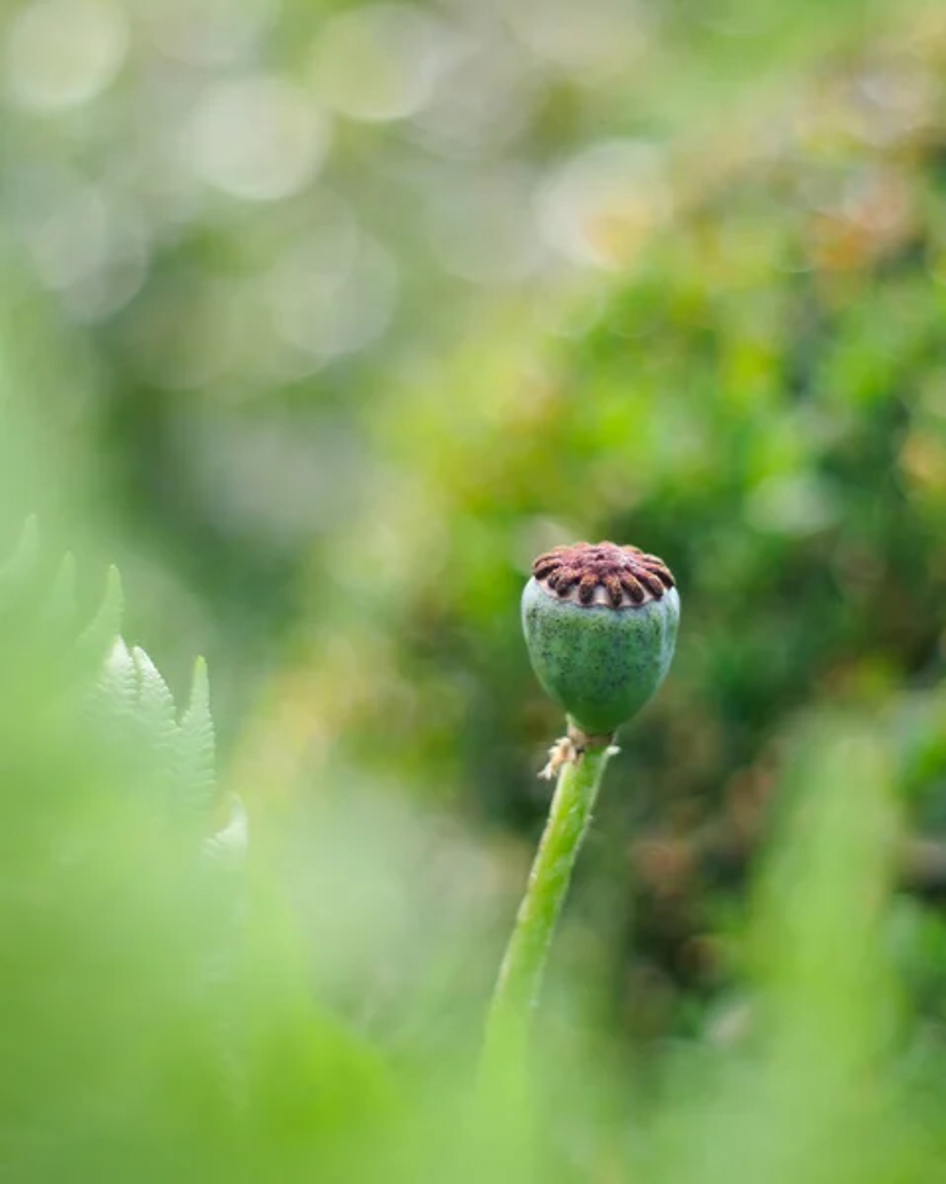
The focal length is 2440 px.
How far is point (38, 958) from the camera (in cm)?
23.9
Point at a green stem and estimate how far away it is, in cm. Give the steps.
Position in the image: (542, 900)
Edges: (498, 1050), (609, 739)
Apparent size = √((609 - 498)² + (1050 - 739)²) = 330 px
True size ≈ 4.8 cm
Distance = focal length · true size / apparent size = 2440 · 4.8 / 330 = 35.5 cm
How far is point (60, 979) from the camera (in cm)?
23.8
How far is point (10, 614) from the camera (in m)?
0.257
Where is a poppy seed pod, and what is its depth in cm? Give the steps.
Position in the image: (599, 630)
Edges: (597, 543), (605, 739)
Apparent size = √((605 - 597)² + (739 - 543)²) = 196 px
True size ≈ 3.1 cm
Distance = focal length · true size / apparent size = 2440 · 3.1 / 196 = 38.6 cm
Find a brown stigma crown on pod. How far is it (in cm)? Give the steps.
Position in the image: (603, 575)
Edges: (532, 569), (674, 581)
Apparent size = √((674 - 532)² + (581 - 569)²) = 143 px
True size ≈ 2.3 cm
Distance = focal length · true size / apparent size = 2440 · 2.3 / 143 = 39.2 cm
